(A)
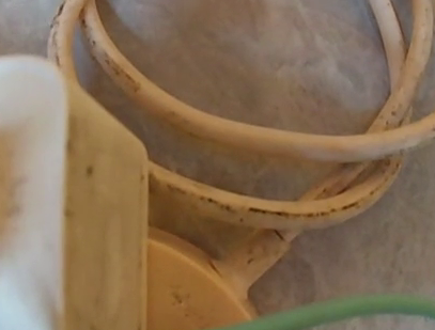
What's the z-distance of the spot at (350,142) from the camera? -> ~12.0cm
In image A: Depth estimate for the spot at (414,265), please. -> ~13.2cm
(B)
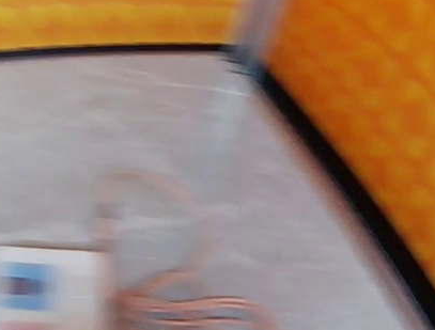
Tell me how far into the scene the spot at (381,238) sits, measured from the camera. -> ~44.1cm
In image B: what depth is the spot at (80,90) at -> ~45.9cm
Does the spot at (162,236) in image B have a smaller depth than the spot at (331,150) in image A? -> no
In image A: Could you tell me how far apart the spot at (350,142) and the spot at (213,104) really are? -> ~4.3cm
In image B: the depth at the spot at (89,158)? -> ~39.1cm
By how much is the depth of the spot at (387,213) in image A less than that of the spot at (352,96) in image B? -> 36.2cm
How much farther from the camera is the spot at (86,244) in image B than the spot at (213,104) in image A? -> 18.7cm
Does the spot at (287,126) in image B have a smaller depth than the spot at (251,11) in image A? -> no
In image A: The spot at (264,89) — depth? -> ~13.7cm
